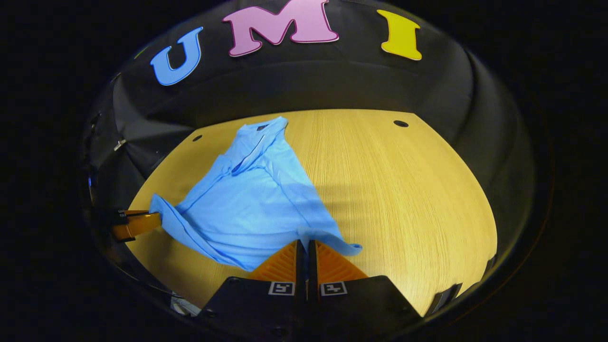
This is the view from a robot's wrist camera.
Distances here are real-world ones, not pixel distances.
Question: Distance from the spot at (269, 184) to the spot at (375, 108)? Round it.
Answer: 53 centimeters.

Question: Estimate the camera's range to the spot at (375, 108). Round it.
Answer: 51 centimeters.

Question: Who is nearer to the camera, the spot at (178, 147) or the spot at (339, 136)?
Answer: The spot at (339, 136).

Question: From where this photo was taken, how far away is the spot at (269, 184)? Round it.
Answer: 28 centimeters.

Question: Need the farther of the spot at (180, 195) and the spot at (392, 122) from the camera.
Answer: The spot at (392, 122).

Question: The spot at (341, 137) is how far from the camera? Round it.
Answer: 38 centimeters.

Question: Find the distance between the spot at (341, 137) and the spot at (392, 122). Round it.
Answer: 23 centimeters.

